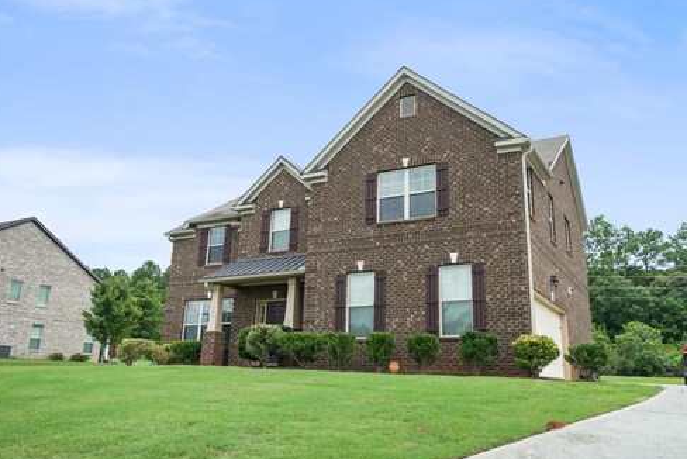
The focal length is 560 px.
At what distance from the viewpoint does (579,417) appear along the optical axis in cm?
786

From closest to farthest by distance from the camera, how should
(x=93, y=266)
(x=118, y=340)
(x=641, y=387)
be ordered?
(x=641, y=387) < (x=118, y=340) < (x=93, y=266)

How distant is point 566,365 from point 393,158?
30.9 ft

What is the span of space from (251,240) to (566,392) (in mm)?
14916

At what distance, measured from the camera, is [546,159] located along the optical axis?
19951 mm

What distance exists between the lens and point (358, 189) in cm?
1802

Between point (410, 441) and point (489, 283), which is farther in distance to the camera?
point (489, 283)

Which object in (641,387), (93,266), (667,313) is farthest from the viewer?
(93,266)

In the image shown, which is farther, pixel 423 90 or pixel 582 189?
pixel 582 189

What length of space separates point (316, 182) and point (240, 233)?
5.65m

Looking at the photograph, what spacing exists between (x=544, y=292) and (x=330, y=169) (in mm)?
7861

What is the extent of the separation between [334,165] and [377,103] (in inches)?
98.5

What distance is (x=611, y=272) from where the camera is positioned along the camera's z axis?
62.6 metres

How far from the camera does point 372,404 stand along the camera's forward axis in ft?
26.9

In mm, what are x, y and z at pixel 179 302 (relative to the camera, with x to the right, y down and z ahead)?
(-6911, 3054, 24158)

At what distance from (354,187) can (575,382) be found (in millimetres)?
9007

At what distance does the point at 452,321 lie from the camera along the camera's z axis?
607 inches

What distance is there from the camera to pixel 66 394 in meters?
9.71

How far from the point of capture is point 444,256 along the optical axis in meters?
15.9

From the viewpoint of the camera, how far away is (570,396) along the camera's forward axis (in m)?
9.69

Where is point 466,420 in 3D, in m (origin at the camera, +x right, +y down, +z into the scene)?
(1.60, 2.47, 7.23)

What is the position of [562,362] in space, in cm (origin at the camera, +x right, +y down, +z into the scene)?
(746, 452, 1877)

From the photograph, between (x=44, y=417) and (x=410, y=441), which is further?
(x=44, y=417)
